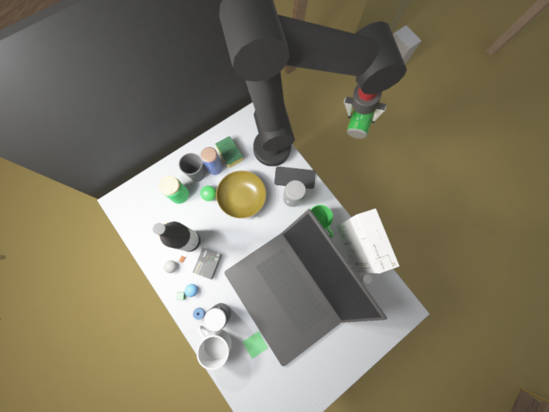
Q1. What distance is the ball located at (208, 193) from the camera at?
A1. Approximately 94.5 centimetres.

Q2. Which is farther away in this picture, the jar located at (217, 317) or the phone located at (294, 174)?
A2. The phone.

Q3. How far off is the spot at pixel (536, 152) from whoever took this picture?
A3. Approximately 214.4 centimetres.

